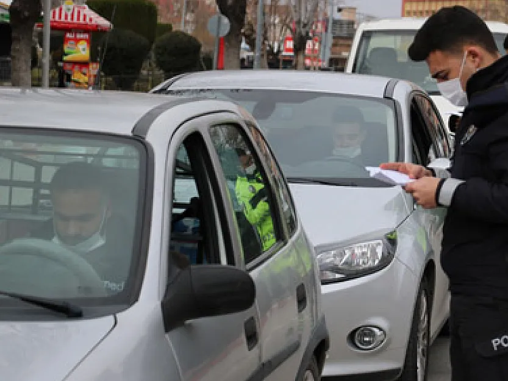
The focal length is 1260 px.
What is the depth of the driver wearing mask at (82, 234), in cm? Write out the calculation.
Endpoints: (104, 173), (104, 287)
Physical size: about 31.9 cm
Size in the image = 287 - 173 = 114 px
Depth = focal length * physical size / size in the image = 1260 * 31.9 / 114 = 352.6 cm
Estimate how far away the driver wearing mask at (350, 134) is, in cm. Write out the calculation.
Endpoints: (349, 106), (348, 159)
Physical size: about 31.0 cm
Size in the image = sqrt((349 - 348)^2 + (159 - 106)^2) = 53 px
Depth = focal length * physical size / size in the image = 1260 * 31.0 / 53 = 737.0 cm
